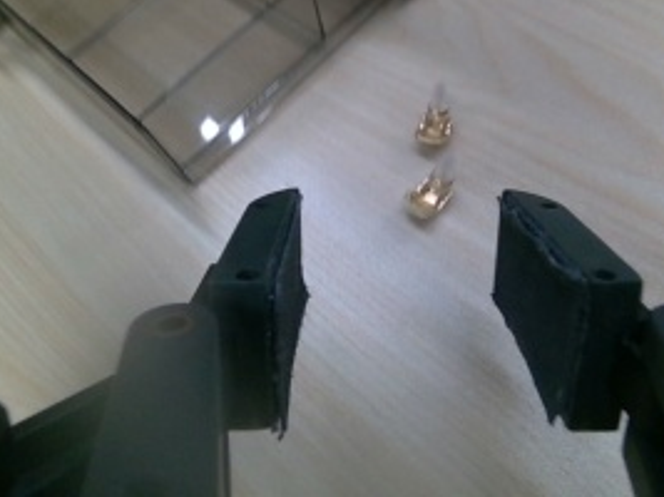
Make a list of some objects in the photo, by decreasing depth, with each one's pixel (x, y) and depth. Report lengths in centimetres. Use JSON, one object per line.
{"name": "gold earring", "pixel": [436, 125], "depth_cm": 16.0}
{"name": "gold earring", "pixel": [433, 192], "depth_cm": 15.1}

